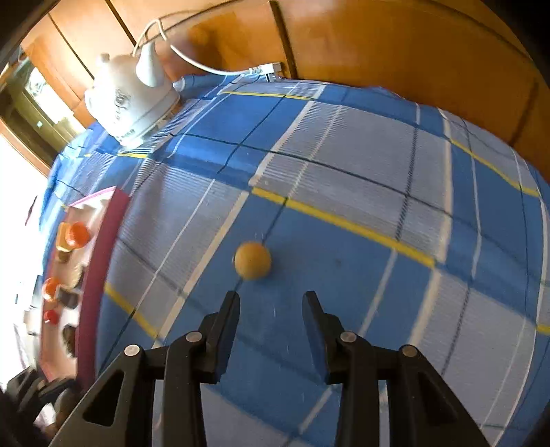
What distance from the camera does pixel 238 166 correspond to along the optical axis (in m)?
0.199

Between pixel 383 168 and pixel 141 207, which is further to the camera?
pixel 141 207

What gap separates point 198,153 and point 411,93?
30.6 centimetres

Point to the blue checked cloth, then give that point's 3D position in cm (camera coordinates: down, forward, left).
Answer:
[378, 172], at (-5.9, 16.1, -9.5)

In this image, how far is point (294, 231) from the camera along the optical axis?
6.32 inches

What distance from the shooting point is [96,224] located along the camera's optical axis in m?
0.234

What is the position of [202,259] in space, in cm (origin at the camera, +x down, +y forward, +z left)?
(1.6, 16.9, 5.6)

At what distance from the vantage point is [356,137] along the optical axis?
0.181 meters

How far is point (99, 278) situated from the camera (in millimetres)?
172

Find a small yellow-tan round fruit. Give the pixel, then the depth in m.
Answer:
[253, 260], 0.139 m

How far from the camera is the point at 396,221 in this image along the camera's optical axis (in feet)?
0.465

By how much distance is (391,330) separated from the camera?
0.380ft

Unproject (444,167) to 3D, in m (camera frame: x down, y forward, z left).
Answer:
(-0.071, 0.145, -0.170)

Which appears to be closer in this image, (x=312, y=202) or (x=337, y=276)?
(x=337, y=276)

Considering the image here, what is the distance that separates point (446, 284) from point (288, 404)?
14.1 cm

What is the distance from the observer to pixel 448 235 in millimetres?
125

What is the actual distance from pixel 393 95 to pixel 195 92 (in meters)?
0.352

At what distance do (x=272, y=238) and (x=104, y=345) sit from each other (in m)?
0.196

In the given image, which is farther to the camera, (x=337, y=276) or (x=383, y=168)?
(x=383, y=168)
